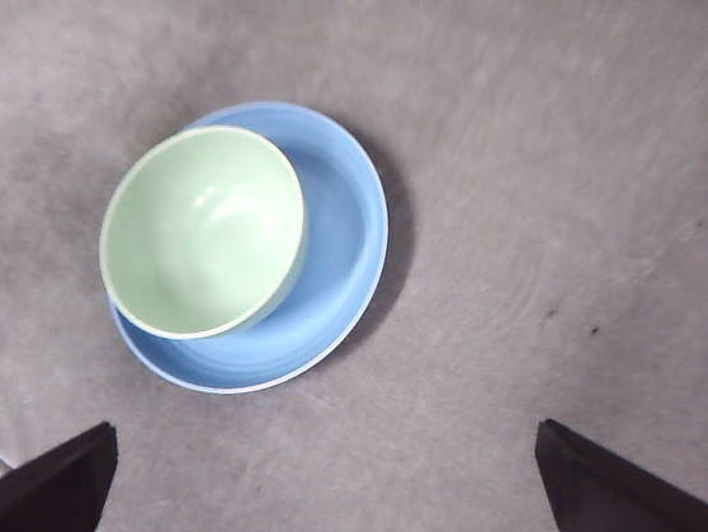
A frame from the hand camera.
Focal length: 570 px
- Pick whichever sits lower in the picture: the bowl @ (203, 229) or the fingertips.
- The fingertips.
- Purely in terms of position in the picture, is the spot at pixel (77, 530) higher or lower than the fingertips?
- Lower.
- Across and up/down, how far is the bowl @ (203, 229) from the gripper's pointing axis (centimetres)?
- Left 9 centimetres, then down 3 centimetres.
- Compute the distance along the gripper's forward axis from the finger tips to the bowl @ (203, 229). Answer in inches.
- 12 inches.
